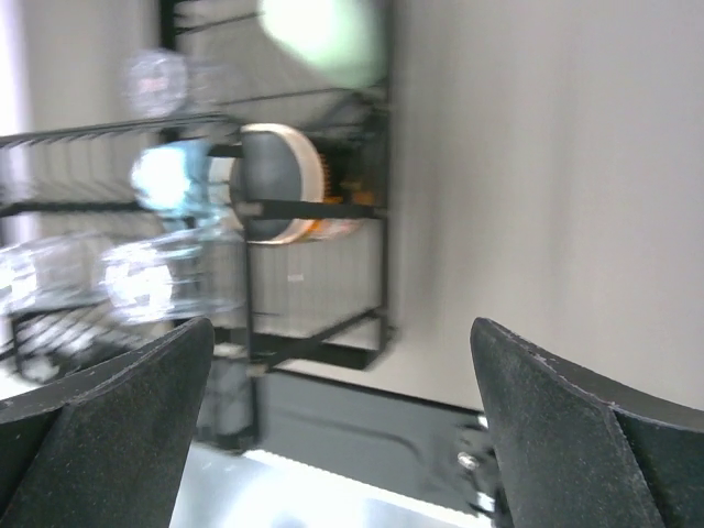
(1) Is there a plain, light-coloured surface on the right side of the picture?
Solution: Yes, a plain pale grey surface fills much of the right side.
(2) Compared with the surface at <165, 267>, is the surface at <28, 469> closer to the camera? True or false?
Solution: true
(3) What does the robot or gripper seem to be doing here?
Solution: The open gripper is near a rack of containers, perhaps to pick up or put away an item, but the exact task isn't clear.
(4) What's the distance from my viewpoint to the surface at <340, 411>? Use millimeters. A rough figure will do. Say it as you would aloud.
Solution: five hundred twenty millimetres
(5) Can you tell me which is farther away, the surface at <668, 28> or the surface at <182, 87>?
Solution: the surface at <182, 87>
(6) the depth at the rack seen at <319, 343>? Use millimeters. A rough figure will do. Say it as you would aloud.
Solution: three hundred twenty-two millimetres
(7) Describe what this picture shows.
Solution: A blurry view between two dark gripper fingers shows a black wire rack holding clear containers and other round items, beside a plain pale wall.
